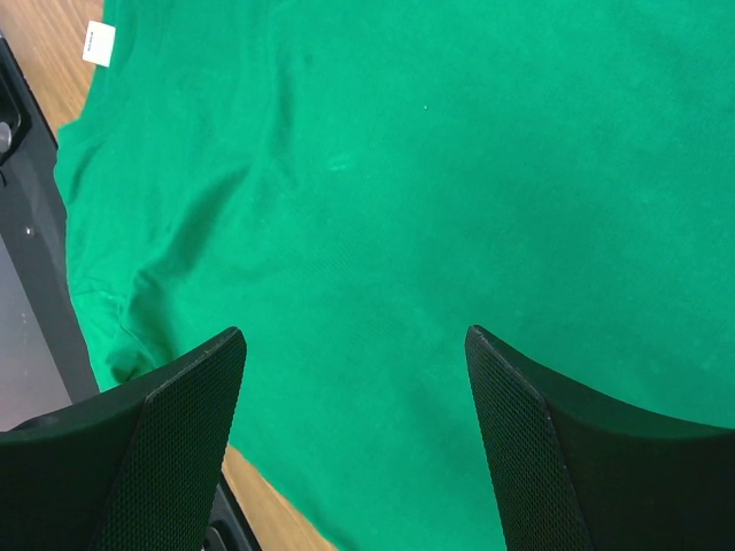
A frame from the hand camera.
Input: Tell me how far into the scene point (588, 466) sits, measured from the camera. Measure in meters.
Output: around 0.066 meters
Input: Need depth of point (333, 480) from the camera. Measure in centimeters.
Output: around 28.0 centimeters
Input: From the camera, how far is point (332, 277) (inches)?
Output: around 10.8 inches
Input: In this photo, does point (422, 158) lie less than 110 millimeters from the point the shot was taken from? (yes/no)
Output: no
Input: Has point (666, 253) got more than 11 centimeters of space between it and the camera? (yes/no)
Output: yes
